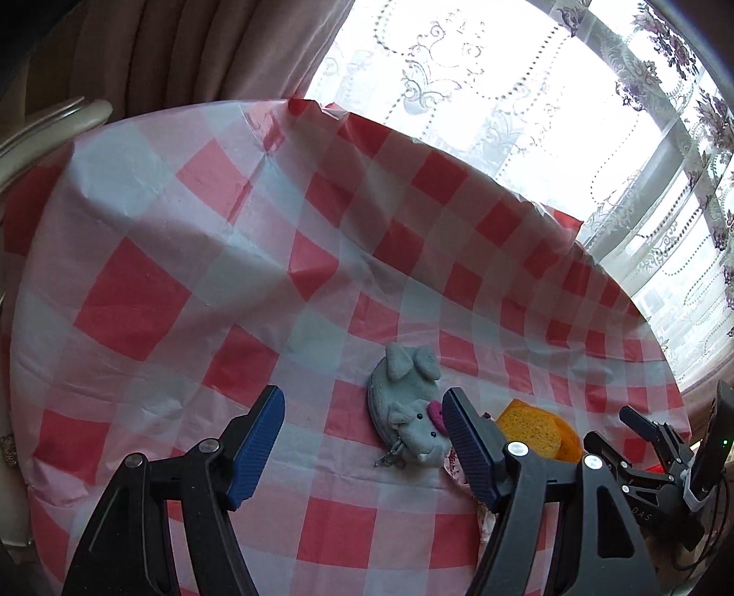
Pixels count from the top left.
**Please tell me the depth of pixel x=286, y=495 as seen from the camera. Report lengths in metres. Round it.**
Depth: 0.17 metres.

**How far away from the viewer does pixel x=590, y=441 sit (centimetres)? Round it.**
16 centimetres, roughly.

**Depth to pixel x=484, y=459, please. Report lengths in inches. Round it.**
3 inches.

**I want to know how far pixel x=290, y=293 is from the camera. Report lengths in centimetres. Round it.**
Depth: 23 centimetres.

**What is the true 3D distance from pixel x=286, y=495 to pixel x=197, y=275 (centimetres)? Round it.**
Approximately 17 centimetres.

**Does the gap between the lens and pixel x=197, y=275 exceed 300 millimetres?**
No

